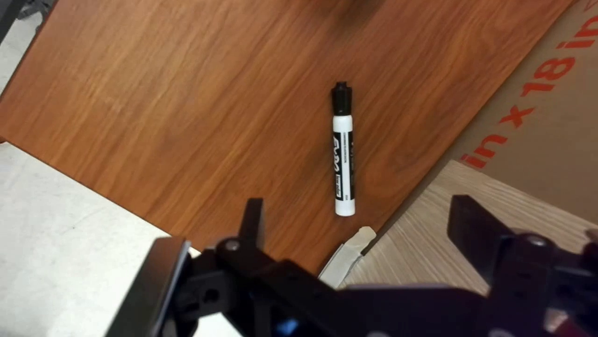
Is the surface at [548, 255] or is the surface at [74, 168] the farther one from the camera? The surface at [74, 168]
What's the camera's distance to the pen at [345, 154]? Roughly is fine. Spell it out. Twelve inches
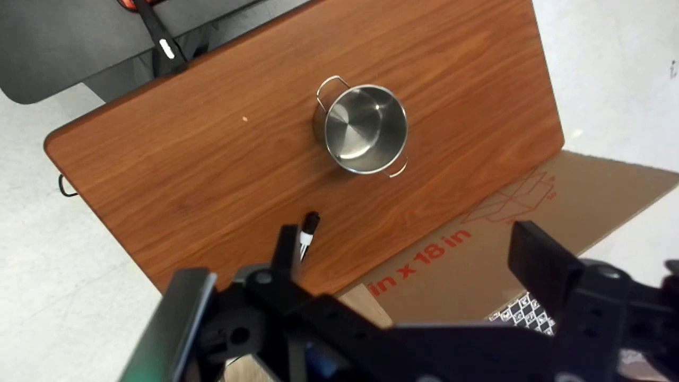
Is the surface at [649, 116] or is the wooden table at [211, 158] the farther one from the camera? The surface at [649, 116]
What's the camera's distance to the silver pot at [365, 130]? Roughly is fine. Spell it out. Eighteen inches
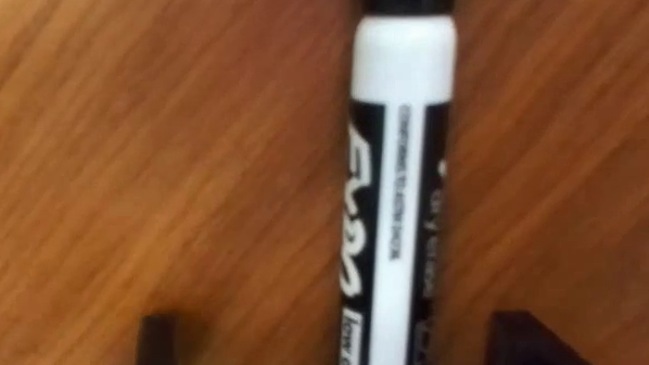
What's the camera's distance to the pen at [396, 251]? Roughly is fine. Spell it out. Six inches
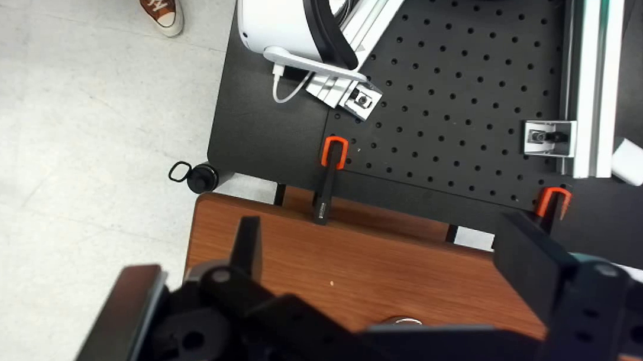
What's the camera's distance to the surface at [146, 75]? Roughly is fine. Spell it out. Forty-nine inches
